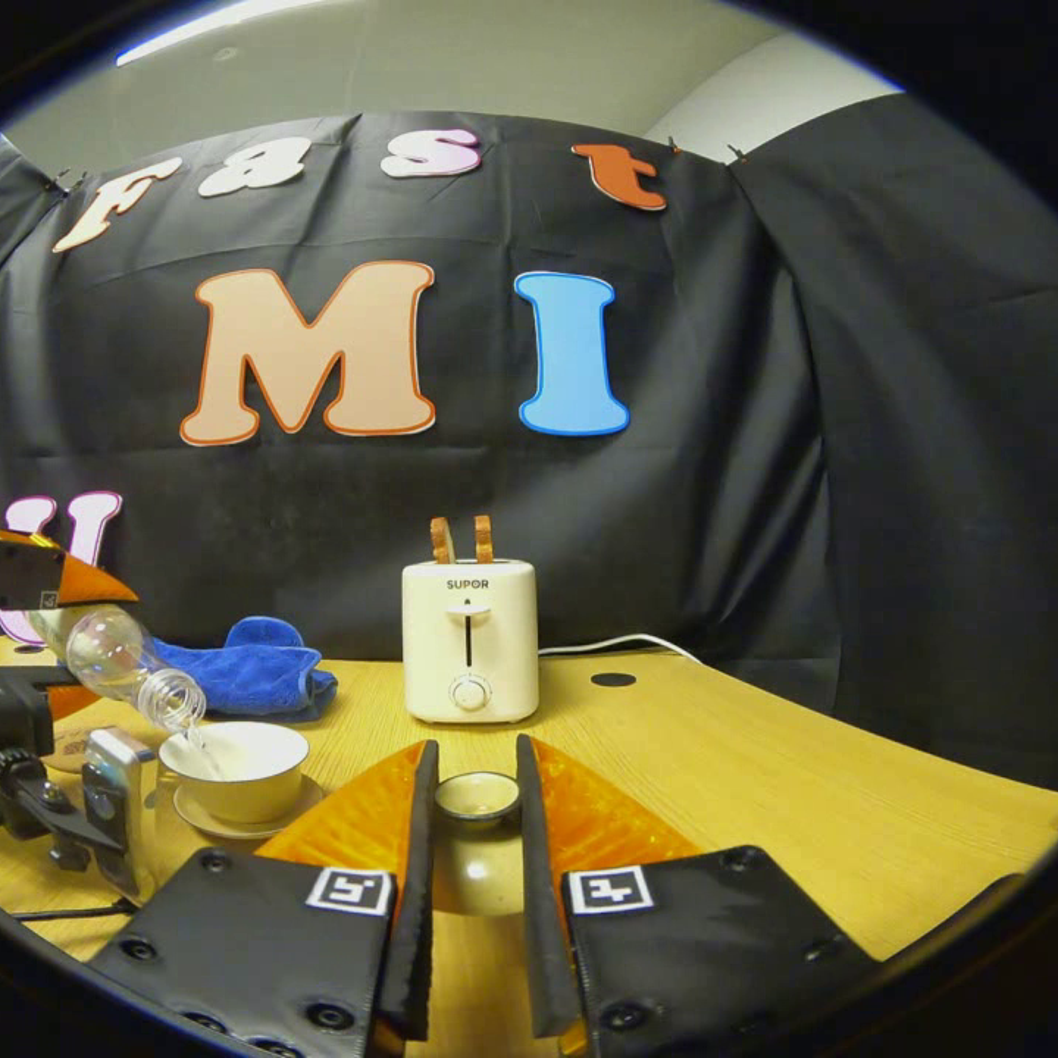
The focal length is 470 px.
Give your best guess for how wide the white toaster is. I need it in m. Edge to edge, the white toaster spans 0.125 metres.
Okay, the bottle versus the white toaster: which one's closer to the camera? In this photo, of the bottle and the white toaster, the one closer to the camera is the bottle.
